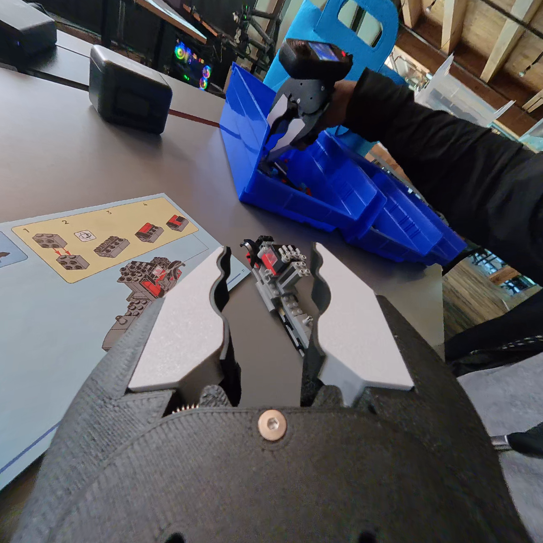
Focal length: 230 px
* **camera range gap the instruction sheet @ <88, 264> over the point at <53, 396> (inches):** 2
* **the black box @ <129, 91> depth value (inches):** 10
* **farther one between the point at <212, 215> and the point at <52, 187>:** point at <212, 215>
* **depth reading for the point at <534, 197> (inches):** 12
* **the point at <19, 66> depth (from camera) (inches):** 10
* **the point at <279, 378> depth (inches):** 7
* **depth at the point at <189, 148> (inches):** 13
